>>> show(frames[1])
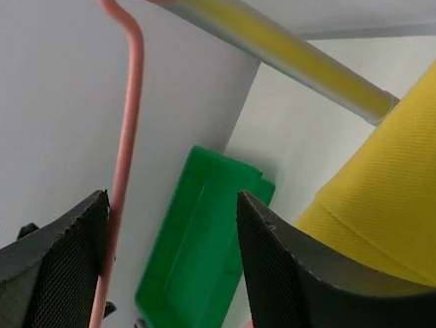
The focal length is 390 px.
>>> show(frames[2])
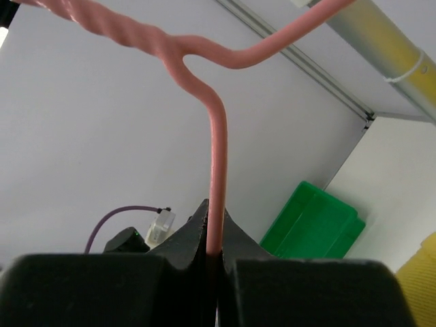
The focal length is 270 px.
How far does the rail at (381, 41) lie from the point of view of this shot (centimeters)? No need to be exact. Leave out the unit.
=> 13
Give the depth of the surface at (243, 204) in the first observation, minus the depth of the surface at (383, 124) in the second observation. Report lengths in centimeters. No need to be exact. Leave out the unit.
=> -58
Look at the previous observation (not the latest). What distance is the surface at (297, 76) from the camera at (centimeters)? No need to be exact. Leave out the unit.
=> 22
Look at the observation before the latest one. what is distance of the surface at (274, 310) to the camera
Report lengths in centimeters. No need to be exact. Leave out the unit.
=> 10
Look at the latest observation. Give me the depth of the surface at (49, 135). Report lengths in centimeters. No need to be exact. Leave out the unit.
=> 70
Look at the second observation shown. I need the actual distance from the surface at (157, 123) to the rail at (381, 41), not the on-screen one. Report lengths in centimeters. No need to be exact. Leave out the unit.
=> 66
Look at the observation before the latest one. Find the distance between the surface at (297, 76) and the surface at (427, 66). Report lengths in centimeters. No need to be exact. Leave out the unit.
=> 39
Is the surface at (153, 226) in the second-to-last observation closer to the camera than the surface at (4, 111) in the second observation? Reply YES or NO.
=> NO
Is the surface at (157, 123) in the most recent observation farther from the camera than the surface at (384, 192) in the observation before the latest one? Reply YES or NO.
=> YES
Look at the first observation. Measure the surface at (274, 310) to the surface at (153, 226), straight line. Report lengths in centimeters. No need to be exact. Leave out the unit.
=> 82
